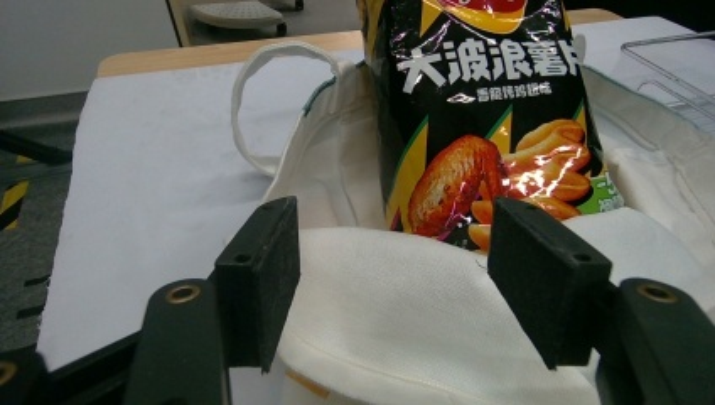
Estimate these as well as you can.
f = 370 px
Report the depth value at point (221, 58).
(A) 741 millimetres
(B) 257 millimetres
(C) 437 millimetres
Answer:
(C)
Give me the range from the camera to point (90, 333).
(A) 190 millimetres
(B) 301 millimetres
(C) 76 millimetres
(D) 120 millimetres
Answer:
(A)
In three-dimensional space, how far apart are point (270, 235) and point (329, 43)?
(A) 455 millimetres
(B) 321 millimetres
Answer:
(A)
